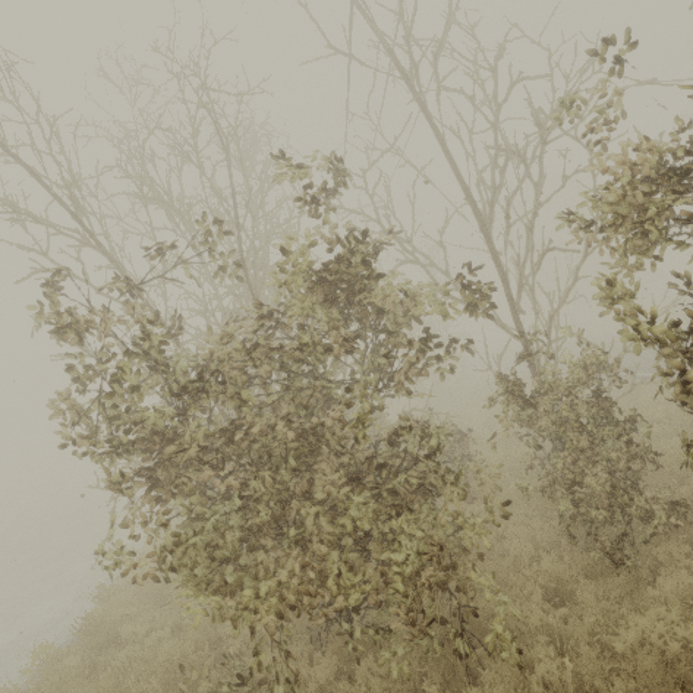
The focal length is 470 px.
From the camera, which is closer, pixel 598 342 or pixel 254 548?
pixel 254 548

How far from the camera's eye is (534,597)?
5.88m

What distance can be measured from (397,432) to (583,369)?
3.10m

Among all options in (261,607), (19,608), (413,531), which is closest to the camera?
(261,607)

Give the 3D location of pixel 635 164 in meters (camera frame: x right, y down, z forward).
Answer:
(2.21, -1.40, 3.63)

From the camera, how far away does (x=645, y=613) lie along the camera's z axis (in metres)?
5.03

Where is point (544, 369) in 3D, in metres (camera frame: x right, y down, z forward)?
(2.94, 0.34, 7.09)

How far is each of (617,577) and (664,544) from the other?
1020 mm

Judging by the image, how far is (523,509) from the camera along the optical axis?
8.40 metres

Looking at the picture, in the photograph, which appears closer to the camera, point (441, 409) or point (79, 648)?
point (79, 648)

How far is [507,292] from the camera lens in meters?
8.36

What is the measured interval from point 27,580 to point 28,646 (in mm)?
8384

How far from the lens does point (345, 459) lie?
5153 mm

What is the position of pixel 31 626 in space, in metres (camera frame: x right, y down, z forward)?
(-8.31, 7.37, 12.31)

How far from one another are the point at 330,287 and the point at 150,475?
2993 millimetres

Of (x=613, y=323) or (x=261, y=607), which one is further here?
(x=613, y=323)

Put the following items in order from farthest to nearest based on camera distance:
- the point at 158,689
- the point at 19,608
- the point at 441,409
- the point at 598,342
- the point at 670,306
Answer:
1. the point at 598,342
2. the point at 441,409
3. the point at 19,608
4. the point at 670,306
5. the point at 158,689

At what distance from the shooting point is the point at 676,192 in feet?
11.1

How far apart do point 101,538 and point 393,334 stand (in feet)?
67.2

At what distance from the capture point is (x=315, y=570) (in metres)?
4.67

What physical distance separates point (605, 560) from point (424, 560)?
9.52ft
